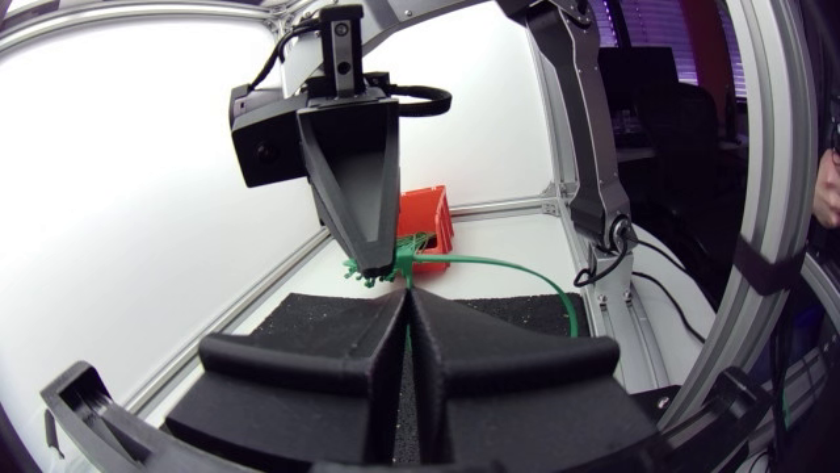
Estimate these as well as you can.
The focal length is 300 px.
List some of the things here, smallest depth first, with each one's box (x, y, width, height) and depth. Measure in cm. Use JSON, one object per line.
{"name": "black foam mat", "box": [252, 293, 337, 172], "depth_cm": 52.7}
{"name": "red plastic bin", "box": [396, 185, 58, 87], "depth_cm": 73.4}

